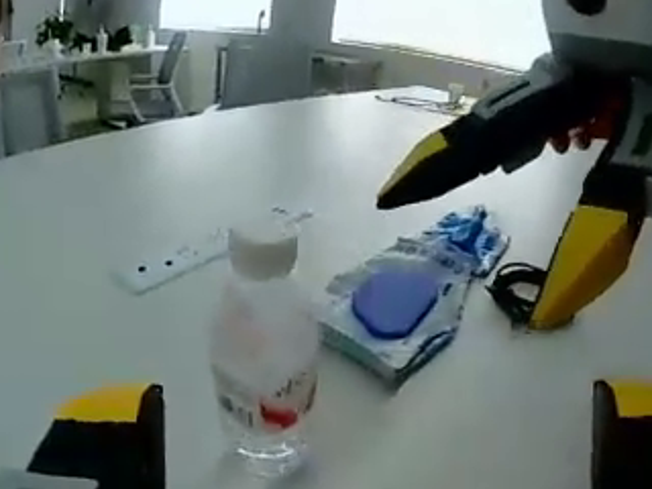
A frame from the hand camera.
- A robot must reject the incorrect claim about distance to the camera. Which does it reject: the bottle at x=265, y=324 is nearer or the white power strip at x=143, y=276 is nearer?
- the white power strip is nearer
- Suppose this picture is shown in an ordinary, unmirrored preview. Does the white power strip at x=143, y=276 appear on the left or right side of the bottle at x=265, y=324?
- left
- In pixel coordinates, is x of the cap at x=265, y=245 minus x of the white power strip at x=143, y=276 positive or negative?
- positive
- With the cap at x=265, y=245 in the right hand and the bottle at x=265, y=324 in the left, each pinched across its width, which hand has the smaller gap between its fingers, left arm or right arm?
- right arm
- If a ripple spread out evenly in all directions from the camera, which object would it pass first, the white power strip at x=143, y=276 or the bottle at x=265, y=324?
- the bottle
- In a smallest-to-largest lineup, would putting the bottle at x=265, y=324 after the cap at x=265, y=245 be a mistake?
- no
